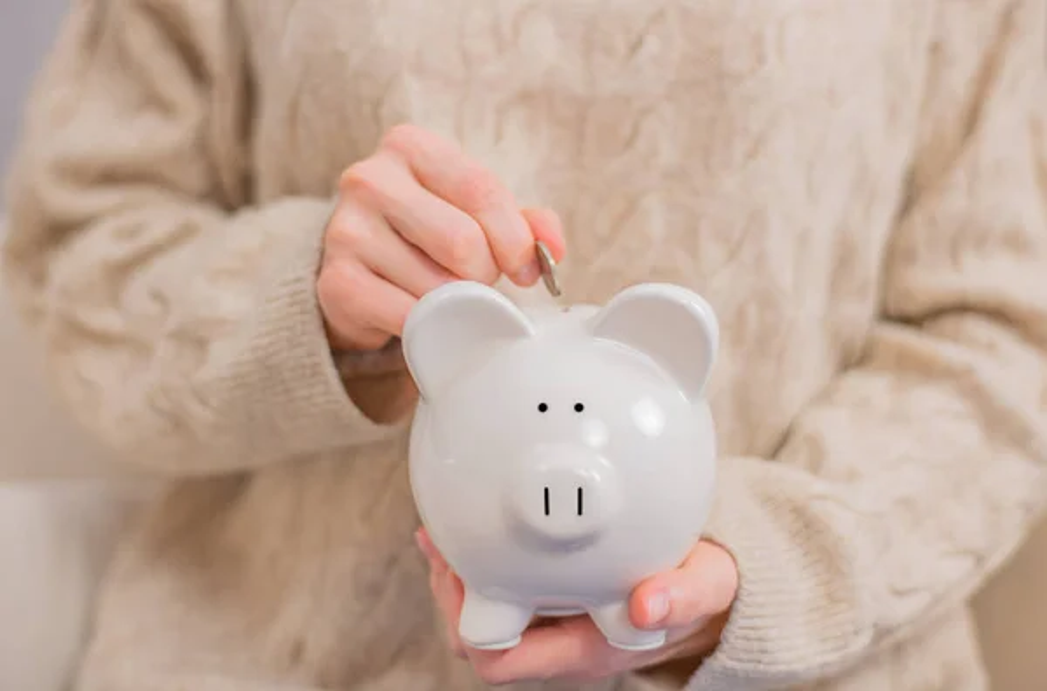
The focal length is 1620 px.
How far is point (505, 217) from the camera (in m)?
0.627
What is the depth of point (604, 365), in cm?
57.4
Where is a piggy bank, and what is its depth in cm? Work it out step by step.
Pixel: (561, 449)
Endpoints: (515, 644), (574, 306)
Span in the image = √((574 − 515)² + (644 − 306)²) = 343 px
Actual span ≈ 12.2 cm
Depth = focal length × actual span / span in the image = 1620 × 12.2 / 343 = 57.6 cm
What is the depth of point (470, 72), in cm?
76.0
